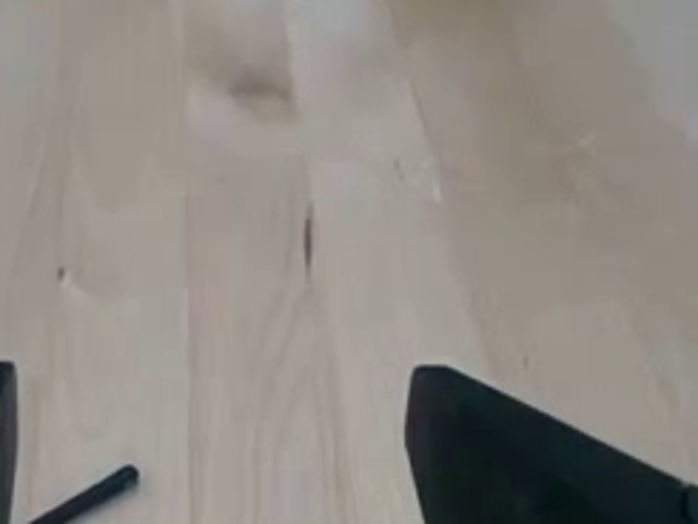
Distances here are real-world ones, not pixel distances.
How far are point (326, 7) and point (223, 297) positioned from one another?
6.95 inches

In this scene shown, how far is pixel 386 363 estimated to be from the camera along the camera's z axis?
30.3cm

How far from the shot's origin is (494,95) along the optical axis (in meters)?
0.394

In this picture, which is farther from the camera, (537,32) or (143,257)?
(537,32)

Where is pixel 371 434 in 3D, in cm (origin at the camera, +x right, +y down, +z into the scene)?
(0.5, 5.1, 28.5)

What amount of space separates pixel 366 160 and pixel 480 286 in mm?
70

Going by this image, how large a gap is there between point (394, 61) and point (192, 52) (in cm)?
8.7

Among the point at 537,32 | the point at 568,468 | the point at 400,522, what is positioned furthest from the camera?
the point at 537,32

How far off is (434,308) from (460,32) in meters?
0.156

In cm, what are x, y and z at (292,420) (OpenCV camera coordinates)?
(-1.8, 4.8, 28.5)

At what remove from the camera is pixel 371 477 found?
275 millimetres

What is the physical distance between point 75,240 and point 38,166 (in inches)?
1.77

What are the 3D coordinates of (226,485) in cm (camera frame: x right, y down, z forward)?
(-3.6, 6.5, 26.9)

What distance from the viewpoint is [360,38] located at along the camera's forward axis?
0.415 metres

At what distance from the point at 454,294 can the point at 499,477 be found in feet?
0.764

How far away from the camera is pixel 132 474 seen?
26.6 cm

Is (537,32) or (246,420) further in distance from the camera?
(537,32)

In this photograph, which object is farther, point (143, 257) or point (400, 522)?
point (143, 257)

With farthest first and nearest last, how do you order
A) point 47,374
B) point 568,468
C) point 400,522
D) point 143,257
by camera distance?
point 143,257, point 47,374, point 400,522, point 568,468

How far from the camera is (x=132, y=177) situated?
0.350 metres

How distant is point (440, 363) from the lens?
0.999 ft

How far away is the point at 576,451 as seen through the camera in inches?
3.52

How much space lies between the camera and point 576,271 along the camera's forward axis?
0.333 m
